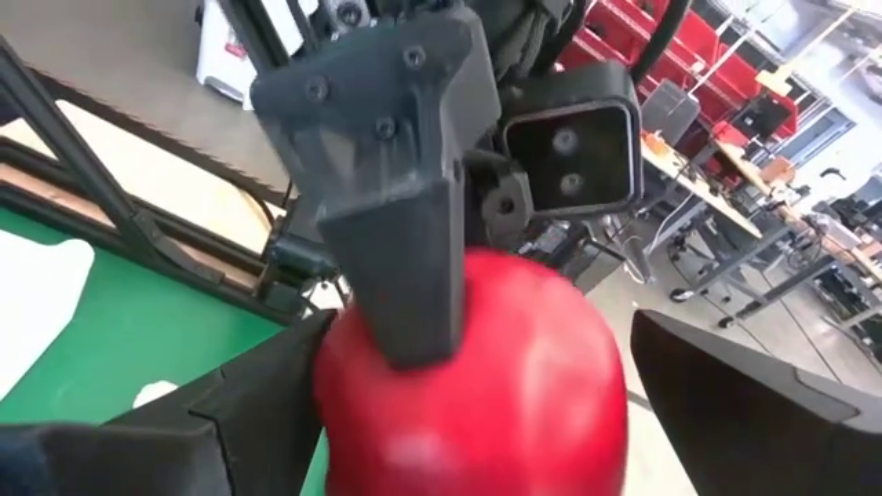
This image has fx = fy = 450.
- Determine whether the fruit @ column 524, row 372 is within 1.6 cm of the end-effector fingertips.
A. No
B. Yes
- A. No
